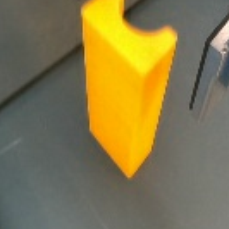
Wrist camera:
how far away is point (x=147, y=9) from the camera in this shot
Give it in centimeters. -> 29.1 centimeters
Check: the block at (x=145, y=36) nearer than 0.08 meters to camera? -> no
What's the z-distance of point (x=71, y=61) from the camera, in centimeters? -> 26.0 centimeters
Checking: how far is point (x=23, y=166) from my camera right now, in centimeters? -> 21.7 centimeters
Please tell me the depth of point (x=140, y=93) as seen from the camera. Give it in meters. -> 0.140 meters
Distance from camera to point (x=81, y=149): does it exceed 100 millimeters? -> yes
